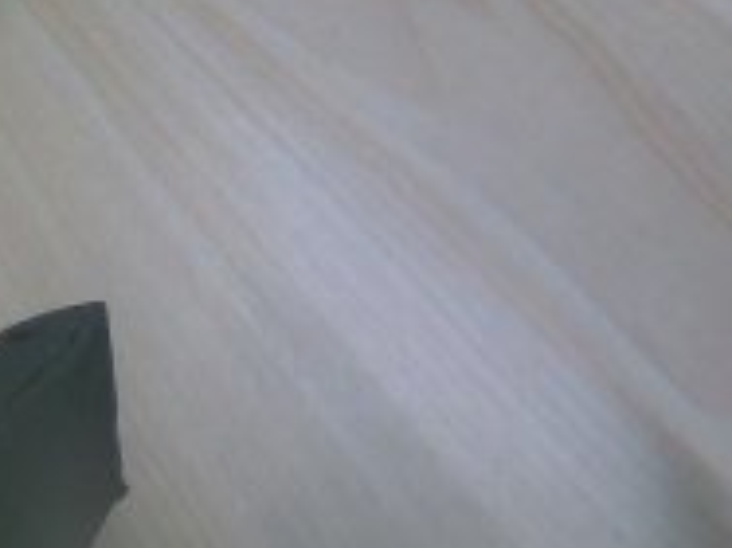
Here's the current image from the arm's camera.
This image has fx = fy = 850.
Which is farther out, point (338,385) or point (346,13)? point (346,13)
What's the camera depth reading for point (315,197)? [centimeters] 14.9
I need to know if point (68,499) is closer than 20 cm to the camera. Yes.
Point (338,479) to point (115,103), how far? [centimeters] 8.6
